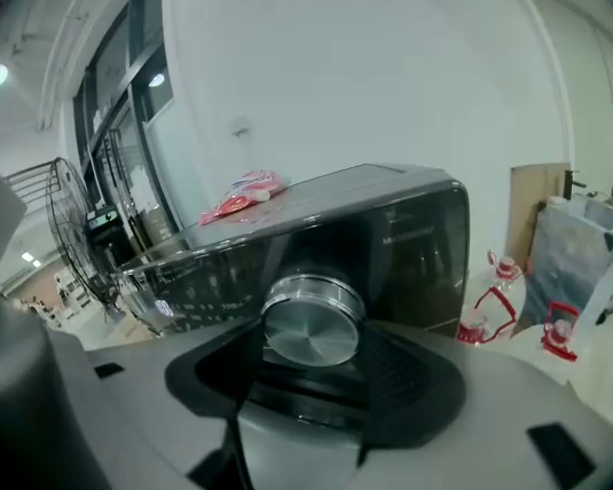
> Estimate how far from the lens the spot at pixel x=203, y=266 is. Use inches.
4.4 inches
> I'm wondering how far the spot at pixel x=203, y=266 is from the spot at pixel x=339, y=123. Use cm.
80.1 centimeters
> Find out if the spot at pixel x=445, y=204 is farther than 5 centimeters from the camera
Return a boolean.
true
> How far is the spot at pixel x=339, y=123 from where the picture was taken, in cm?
65.0 centimeters
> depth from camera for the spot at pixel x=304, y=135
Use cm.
71.2 centimeters
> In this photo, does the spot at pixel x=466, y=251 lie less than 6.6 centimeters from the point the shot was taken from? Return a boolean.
false
